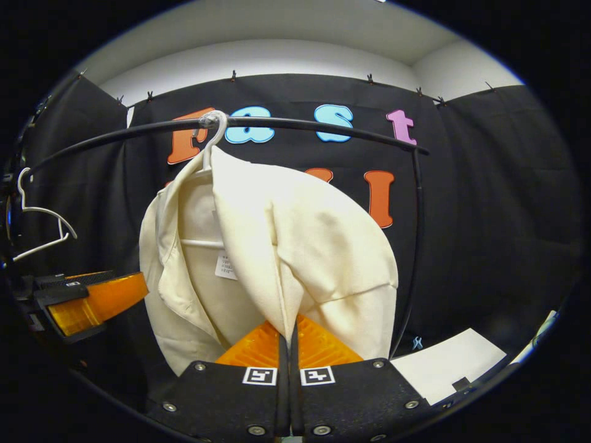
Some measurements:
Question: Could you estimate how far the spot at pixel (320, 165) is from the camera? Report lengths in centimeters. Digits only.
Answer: 83.5

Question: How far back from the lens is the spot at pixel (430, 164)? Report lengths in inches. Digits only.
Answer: 34.0

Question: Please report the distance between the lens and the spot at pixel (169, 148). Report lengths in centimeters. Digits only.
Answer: 78.3

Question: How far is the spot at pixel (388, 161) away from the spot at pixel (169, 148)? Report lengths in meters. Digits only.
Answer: 1.114

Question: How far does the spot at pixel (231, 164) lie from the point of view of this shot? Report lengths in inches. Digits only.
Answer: 7.2

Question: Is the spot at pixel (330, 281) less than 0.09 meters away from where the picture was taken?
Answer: Nope.

